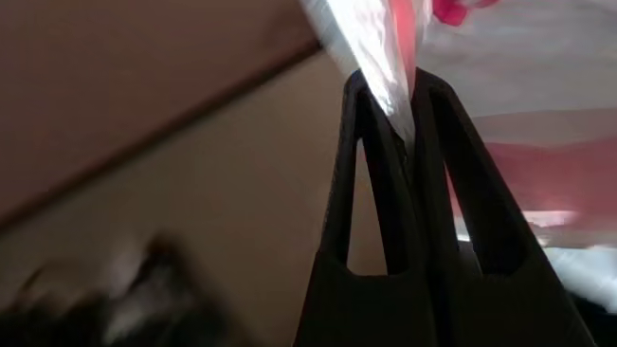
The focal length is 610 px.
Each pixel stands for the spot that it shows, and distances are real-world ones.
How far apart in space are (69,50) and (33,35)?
0.038m

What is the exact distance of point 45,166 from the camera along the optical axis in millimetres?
693

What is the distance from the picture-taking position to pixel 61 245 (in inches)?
30.64

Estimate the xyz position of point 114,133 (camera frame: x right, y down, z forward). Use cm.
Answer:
(-22.1, -4.7, 71.1)

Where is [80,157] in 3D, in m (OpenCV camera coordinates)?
(-0.256, -0.019, 0.705)

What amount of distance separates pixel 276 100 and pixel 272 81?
0.029 metres

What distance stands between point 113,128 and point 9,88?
0.119 m

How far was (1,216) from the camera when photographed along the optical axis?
68.2cm

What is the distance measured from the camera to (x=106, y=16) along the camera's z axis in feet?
2.081

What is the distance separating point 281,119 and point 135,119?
0.569 feet

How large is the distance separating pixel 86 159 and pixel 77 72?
10.6 centimetres

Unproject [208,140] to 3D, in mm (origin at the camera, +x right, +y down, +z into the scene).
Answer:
(-122, -42, 762)

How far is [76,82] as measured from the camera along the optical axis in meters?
0.657

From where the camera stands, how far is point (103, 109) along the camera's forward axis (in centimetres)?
68.9

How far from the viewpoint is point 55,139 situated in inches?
26.82

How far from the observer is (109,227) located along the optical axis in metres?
0.776

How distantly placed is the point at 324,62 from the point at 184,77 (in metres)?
0.191

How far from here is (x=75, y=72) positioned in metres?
0.650
